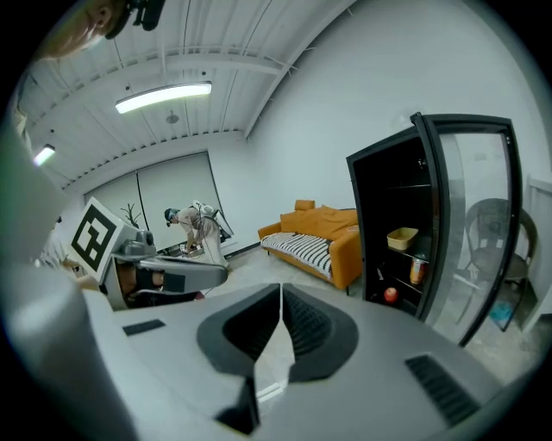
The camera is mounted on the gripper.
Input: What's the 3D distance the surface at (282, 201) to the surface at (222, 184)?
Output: That's roughly 4.7ft.
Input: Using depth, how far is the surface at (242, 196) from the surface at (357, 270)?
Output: ~8.7ft
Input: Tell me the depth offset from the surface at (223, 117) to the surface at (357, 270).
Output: Depth difference is -3.9ft.
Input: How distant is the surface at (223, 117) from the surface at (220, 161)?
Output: approx 3.2ft
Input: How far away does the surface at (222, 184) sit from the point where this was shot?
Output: About 9.0ft from the camera.
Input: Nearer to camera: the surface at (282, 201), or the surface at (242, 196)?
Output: The surface at (282, 201) is closer.
